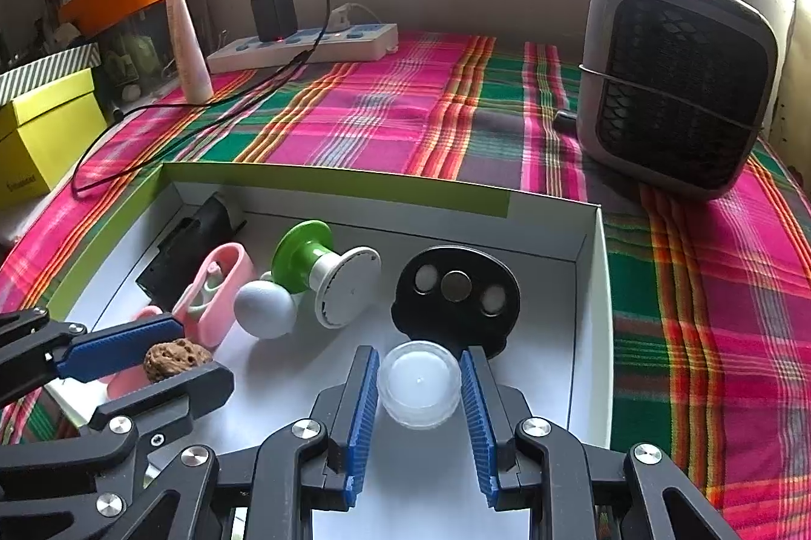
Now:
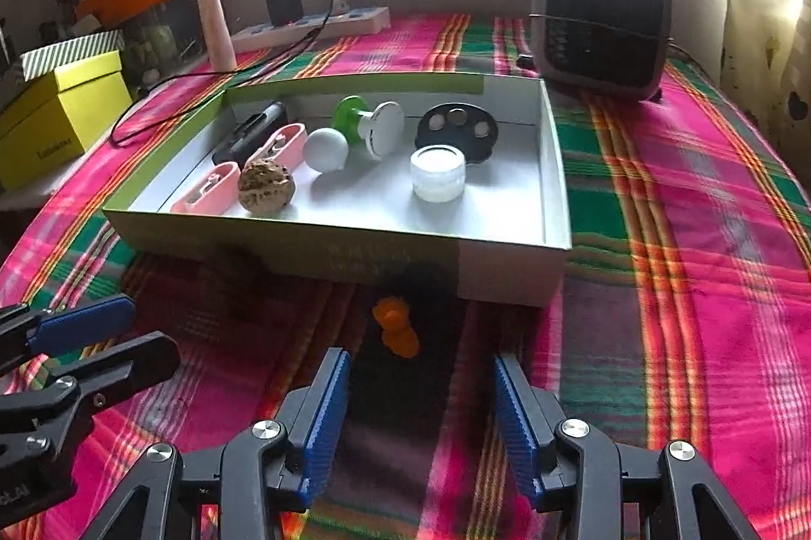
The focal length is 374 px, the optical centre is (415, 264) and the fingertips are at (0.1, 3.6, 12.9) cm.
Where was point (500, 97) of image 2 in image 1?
[531, 225]
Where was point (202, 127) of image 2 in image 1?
[138, 215]
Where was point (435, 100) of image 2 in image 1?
[430, 231]
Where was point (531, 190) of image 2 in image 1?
[557, 410]
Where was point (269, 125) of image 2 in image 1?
[202, 241]
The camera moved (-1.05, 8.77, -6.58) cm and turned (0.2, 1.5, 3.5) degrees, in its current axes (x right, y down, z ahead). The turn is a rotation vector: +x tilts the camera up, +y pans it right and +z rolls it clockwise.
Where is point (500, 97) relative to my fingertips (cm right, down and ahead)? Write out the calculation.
Same point in image 1: (531, 225)
Lens distortion: too large to triangulate
Estimated depth ≈ 21.7 cm
Right of the camera ≈ 5.4 cm
Down from the camera ≈ -10.6 cm
Offset = (right, down, depth) − fingertips = (5.4, -10.6, 21.7) − (0.1, 3.6, 12.9) = (5.3, -14.2, 8.8) cm
If I closed now, would that point be between the fingertips? no
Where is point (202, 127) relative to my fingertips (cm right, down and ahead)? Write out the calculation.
Same point in image 1: (138, 215)
Lens distortion: too large to triangulate
Estimated depth ≈ 23.1 cm
Right of the camera ≈ -15.9 cm
Down from the camera ≈ -10.2 cm
Offset = (right, down, depth) − fingertips = (-15.9, -10.2, 23.1) − (0.1, 3.6, 12.9) = (-16.0, -13.8, 10.2) cm
If I closed now, would that point be between the fingertips? no
